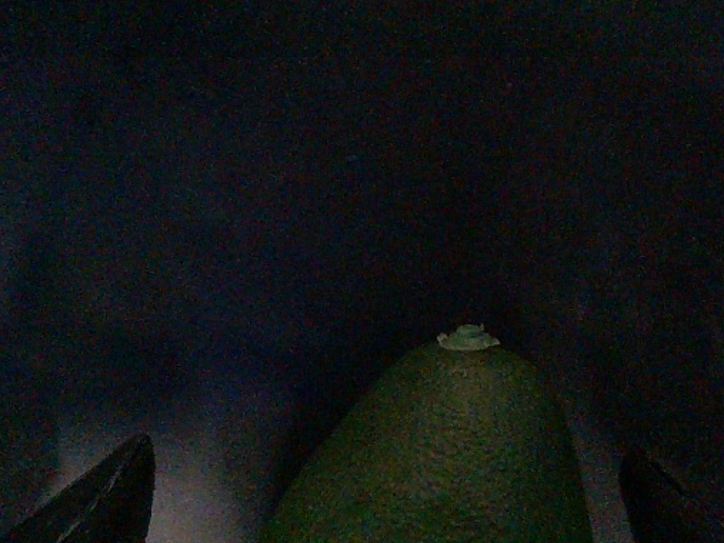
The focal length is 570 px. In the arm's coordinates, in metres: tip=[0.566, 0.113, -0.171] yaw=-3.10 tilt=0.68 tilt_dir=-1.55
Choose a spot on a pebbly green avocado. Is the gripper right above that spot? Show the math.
Pebbly green avocado: pixel (433, 525)
Spot straight below the gripper: (384, 458)
Error right in the picture ≈ 0.003 m
Error up in the picture ≈ -0.006 m
Picture right, in the arm's axes = (cos(yaw), sin(yaw)) = (cos(-3.10), sin(-3.10)) = (-0.999, -0.042)
Picture up, in the arm's axes = (-sin(yaw), cos(yaw)) = (0.042, -0.999)
Move = error right * picture right + error up * picture up = 0.003 * (-0.999, -0.042) + (-0.006) * (0.042, -0.999) = (-0.003, 0.006) m
Goal = tip + move = (0.566, 0.113) + (-0.003, 0.006) = (0.563, 0.119) m
Length of the move = sqrt((-0.003)^2 + 0.006^2) = 0.007 m
Lined up (within 0.02 m)? 0.007 < 0.02, so yes
